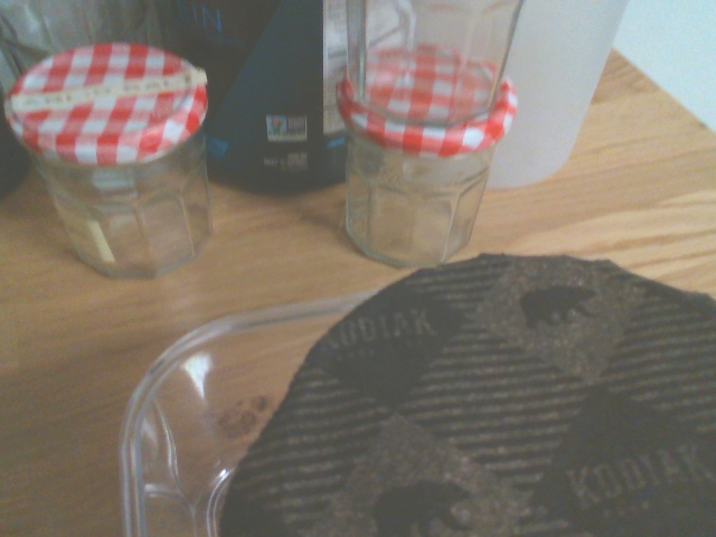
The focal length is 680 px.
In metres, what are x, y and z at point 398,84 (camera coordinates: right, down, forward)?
(0.015, -0.069, 0.264)

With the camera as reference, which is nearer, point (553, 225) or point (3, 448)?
point (3, 448)

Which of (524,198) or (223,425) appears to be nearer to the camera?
(223,425)

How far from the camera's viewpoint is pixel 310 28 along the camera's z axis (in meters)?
0.30

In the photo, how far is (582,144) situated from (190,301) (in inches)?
10.10

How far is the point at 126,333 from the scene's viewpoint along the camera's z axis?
1.017 feet

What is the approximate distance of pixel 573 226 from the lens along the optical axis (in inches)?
14.66

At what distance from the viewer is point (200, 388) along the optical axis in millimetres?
292

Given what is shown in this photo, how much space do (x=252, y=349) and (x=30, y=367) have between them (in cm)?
9.4

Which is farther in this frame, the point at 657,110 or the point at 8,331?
the point at 657,110

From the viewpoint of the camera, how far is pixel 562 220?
1.233ft

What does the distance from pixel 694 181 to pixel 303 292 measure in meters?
0.24

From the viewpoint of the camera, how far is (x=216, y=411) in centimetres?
28.6

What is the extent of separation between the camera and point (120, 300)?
1.058 ft

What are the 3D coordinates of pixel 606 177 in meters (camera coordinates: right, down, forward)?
(0.146, -0.050, 0.403)

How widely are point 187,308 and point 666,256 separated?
247 mm

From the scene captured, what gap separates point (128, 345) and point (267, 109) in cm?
13.1

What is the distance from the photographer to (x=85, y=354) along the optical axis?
30.2 centimetres

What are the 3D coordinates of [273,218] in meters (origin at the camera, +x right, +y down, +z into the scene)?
(-0.046, -0.023, 0.365)

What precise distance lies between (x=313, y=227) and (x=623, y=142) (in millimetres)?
208

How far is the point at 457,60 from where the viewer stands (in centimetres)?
25.7
